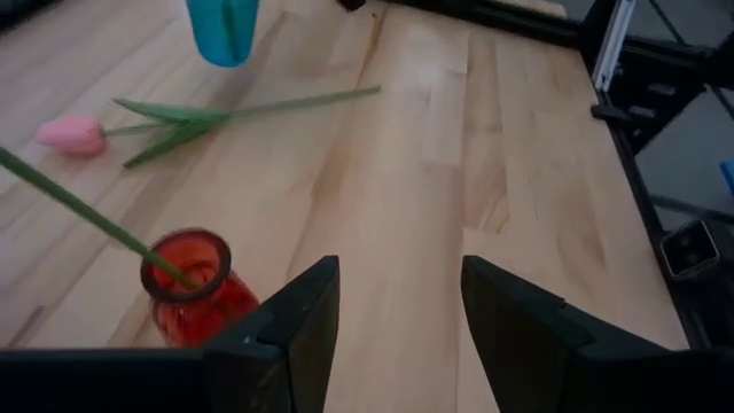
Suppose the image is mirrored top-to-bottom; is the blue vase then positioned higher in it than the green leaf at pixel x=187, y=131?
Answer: no
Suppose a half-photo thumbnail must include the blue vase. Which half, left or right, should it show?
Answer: left
